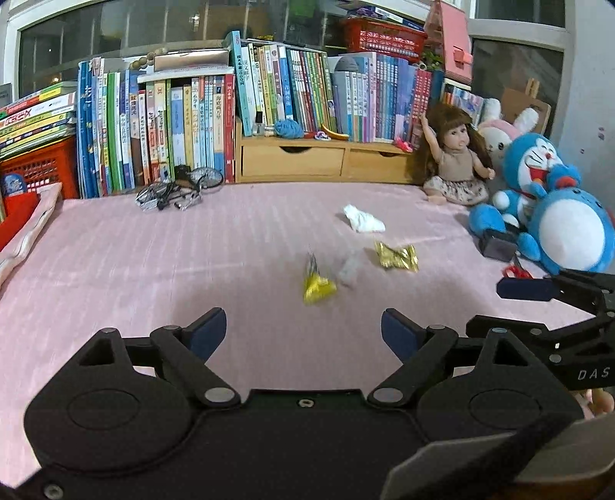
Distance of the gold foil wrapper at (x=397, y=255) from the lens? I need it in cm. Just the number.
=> 37.0
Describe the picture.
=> A black gripper reaches over a pale pink table with a few small crumpled items on it, with rows of books along the back and a doll and plush toys at the right.
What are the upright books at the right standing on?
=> A wooden drawer unit
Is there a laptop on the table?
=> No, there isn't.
